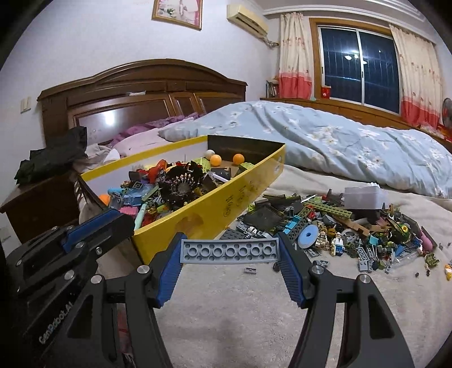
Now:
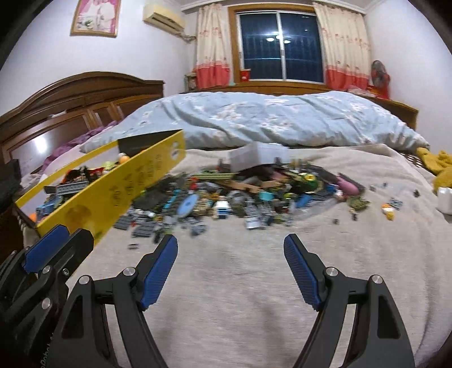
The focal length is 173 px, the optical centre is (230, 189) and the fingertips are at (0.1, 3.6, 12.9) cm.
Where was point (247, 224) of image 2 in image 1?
[359, 266]
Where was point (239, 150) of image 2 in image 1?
[354, 187]
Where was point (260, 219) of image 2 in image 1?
[368, 262]
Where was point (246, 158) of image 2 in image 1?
[363, 199]
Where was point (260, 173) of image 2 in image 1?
[370, 216]
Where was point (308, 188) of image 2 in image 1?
[403, 239]
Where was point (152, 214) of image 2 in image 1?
[268, 236]
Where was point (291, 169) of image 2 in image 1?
[390, 216]
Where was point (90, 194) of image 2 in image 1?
[208, 203]
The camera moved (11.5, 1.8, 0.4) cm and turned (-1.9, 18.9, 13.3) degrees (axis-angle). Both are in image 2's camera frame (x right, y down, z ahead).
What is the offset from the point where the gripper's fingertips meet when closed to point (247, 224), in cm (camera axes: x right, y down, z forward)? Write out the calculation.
In image 1: (359, 266)
Lens distortion: too large to triangulate
Estimated depth ≈ 23.5 cm
Right of the camera = (x - centre x) * depth / focal length = (247 - 230) * 23.5 / 173 = 2.3 cm
Down from the camera = (y - centre y) * depth / focal length = (224 - 189) * 23.5 / 173 = 4.8 cm
Offset = (right, down, depth) - fingertips = (2.3, 4.8, 23.5) - (0.1, 3.6, 12.9) = (2.2, 1.2, 10.6) cm
Between the fingers? no
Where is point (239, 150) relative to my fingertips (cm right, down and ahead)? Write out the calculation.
In image 1: (354, 187)
Lens distortion: too large to triangulate
Estimated depth ≈ 31.1 cm
Right of the camera ≈ 1.6 cm
Down from the camera ≈ -7.2 cm
Offset = (right, down, depth) - fingertips = (1.6, -7.2, 31.1) - (0.1, 3.6, 12.9) = (1.5, -10.8, 18.2) cm
Between the fingers? no
